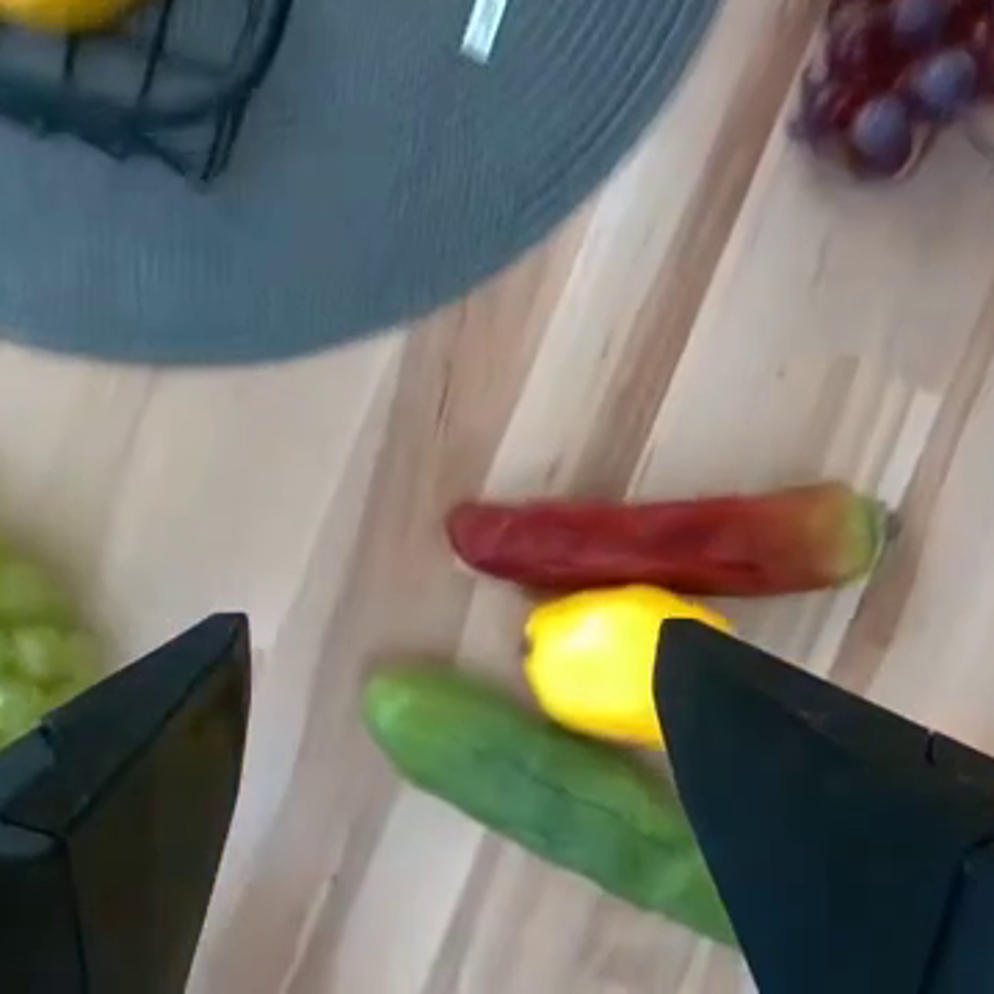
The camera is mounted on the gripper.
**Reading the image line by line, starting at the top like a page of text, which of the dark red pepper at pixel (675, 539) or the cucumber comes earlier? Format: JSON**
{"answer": "the dark red pepper"}

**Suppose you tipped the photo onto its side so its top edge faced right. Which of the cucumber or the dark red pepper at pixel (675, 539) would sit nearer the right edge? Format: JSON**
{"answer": "the dark red pepper"}

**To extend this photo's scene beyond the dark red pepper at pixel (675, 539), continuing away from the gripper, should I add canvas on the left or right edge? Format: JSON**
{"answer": "right"}

